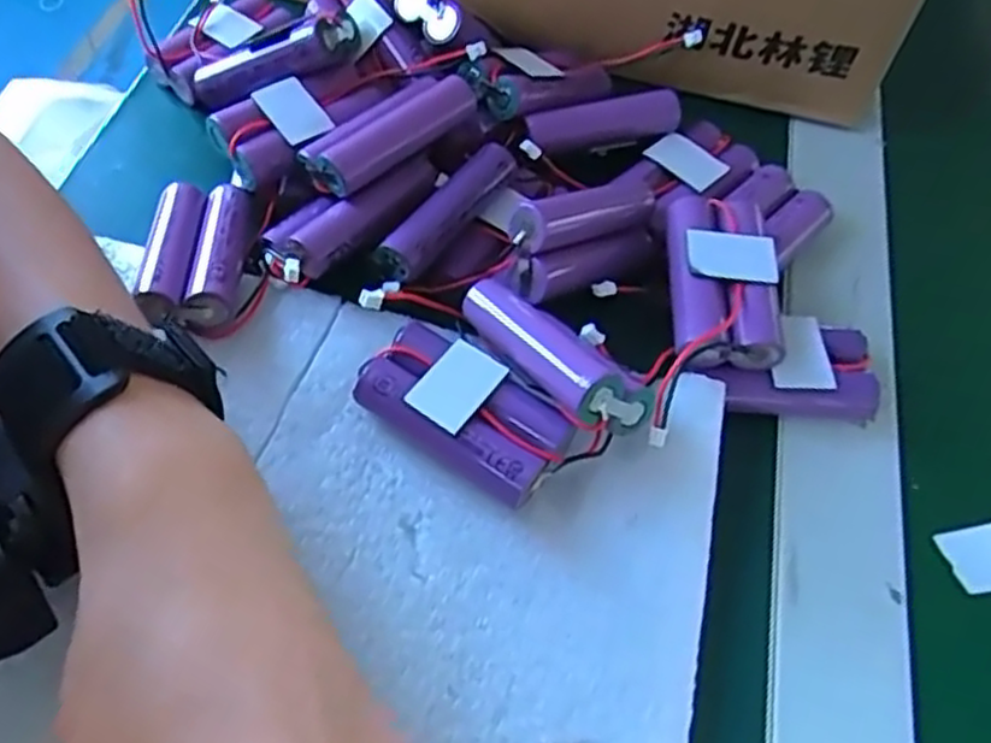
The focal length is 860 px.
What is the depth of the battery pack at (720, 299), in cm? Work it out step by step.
Edge pixels: (701, 195), (716, 366)
Actual size ≈ 6.1 cm
Size in pixels = √((716 − 701)² + (366 − 195)²) = 172 px
Distance from the camera = focal length × actual size / size in pixels = 860 × 6.1 / 172 = 30.5 cm
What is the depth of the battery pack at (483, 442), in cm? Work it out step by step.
Edge pixels: (375, 355), (548, 469)
Actual size ≈ 6.8 cm
Size in pixels = √((548 − 375)² + (469 − 355)²) = 207 px
Distance from the camera = focal length × actual size / size in pixels = 860 × 6.8 / 207 = 28.3 cm
